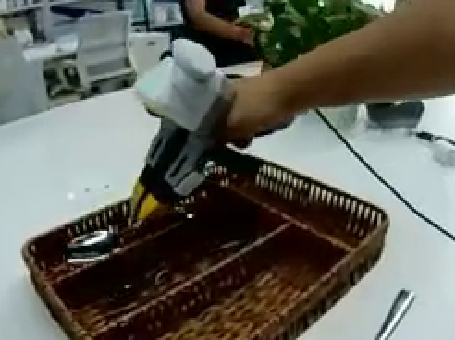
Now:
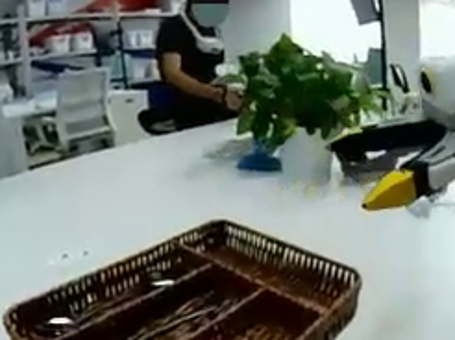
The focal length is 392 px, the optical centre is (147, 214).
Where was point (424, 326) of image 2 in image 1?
[450, 274]
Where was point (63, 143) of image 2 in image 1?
[85, 85]
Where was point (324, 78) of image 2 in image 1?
[352, 20]
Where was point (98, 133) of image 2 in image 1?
[120, 75]
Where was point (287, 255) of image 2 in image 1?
[313, 192]
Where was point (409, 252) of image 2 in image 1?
[435, 199]
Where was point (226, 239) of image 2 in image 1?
[251, 174]
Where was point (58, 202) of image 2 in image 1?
[79, 138]
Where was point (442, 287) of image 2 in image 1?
out of view
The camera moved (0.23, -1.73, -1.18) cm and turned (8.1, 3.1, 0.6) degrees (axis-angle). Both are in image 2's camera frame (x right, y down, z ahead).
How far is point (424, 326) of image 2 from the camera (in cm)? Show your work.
Same point in image 1: (450, 274)
Lens distortion: too large to triangulate
Estimated depth ~ 37.2 cm
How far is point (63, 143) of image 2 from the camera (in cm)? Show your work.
Same point in image 1: (85, 85)
Lens distortion: too large to triangulate
Estimated depth ~ 289.0 cm
